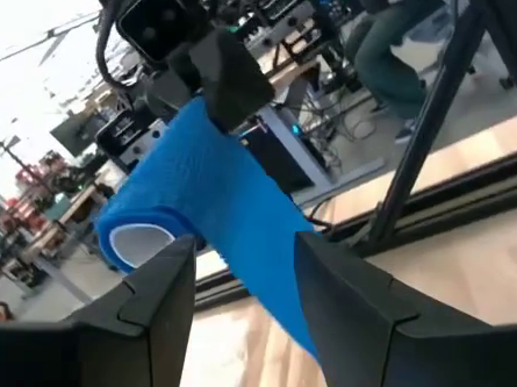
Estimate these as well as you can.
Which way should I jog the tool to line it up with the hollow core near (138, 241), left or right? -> I'd say left.
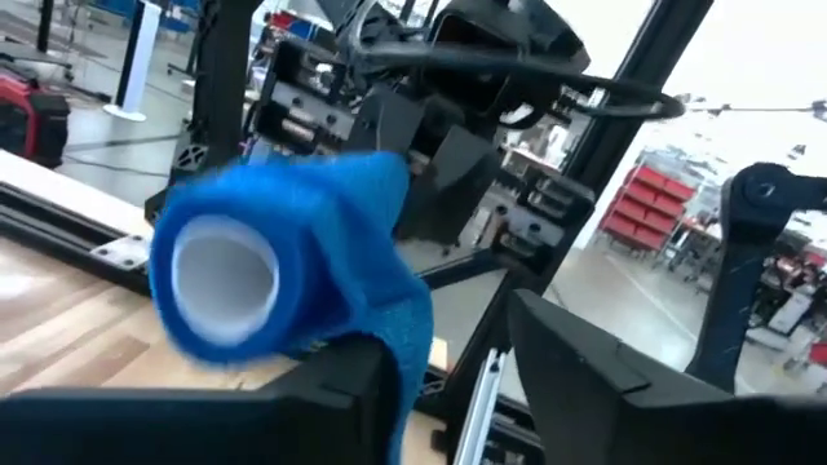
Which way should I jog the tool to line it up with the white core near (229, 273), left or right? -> I'd say left.
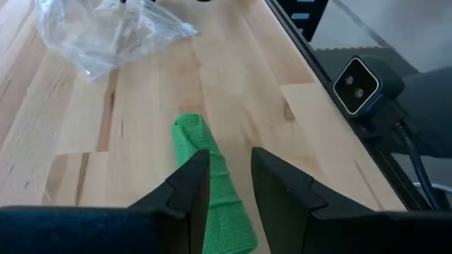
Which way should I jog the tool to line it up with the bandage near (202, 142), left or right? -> I'd say left.
